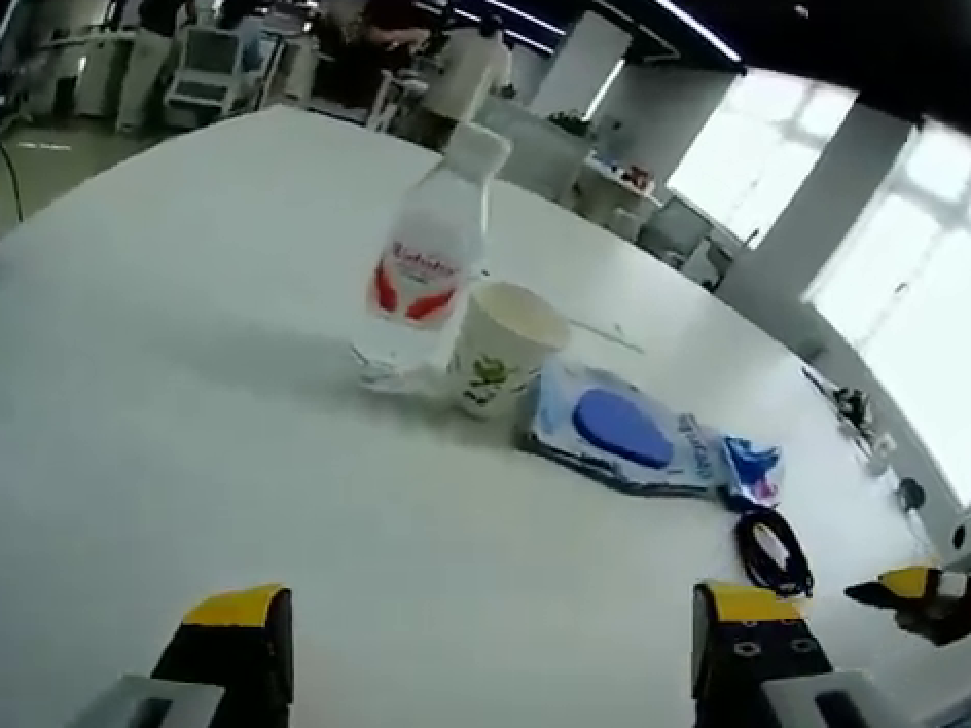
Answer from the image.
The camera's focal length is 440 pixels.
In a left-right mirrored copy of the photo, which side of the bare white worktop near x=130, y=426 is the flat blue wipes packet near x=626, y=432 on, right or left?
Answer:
left
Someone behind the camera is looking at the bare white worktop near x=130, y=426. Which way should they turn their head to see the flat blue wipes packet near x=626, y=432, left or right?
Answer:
right
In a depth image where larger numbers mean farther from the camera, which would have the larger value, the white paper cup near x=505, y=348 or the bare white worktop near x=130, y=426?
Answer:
the white paper cup
